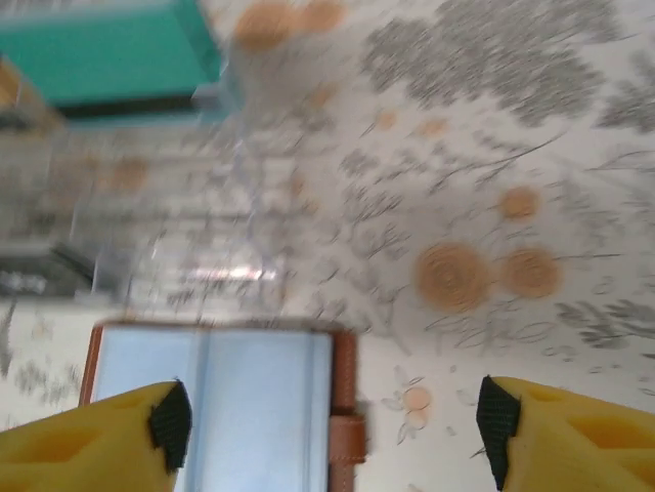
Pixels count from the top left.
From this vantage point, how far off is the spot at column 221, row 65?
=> 16.6 centimeters, roughly.
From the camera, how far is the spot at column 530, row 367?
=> I'd estimate 19.7 centimeters.
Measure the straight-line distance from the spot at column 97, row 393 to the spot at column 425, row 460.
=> Approximately 18.1 centimeters.
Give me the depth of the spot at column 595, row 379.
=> I'd say 19.0 centimeters.
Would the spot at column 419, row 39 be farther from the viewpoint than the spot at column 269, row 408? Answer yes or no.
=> yes
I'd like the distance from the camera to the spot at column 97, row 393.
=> Maybe 22.2 centimeters.
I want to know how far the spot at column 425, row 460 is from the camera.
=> Roughly 19.4 centimeters.
